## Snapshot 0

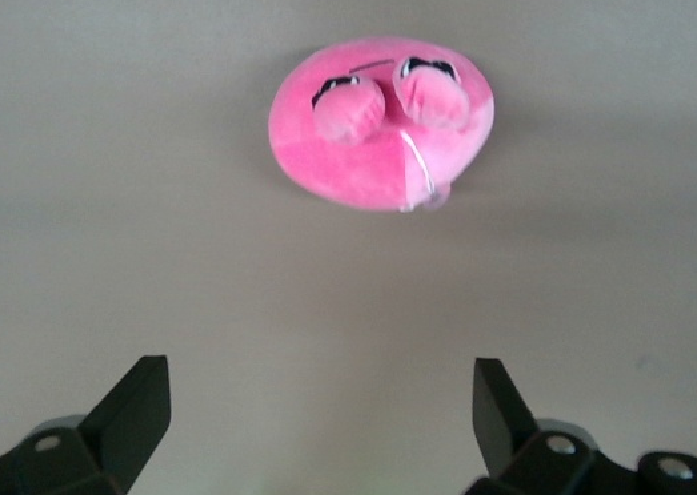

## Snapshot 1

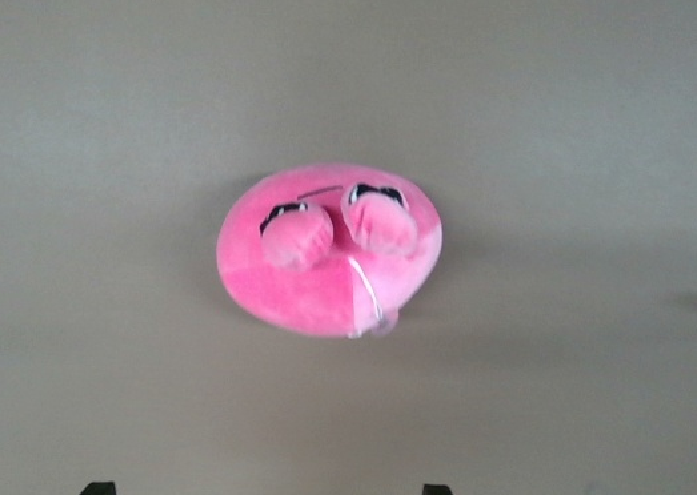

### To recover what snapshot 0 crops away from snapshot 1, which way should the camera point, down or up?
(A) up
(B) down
(A) up

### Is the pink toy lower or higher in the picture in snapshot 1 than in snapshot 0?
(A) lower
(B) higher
(A) lower

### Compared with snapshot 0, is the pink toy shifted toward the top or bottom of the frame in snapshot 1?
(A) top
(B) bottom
(B) bottom

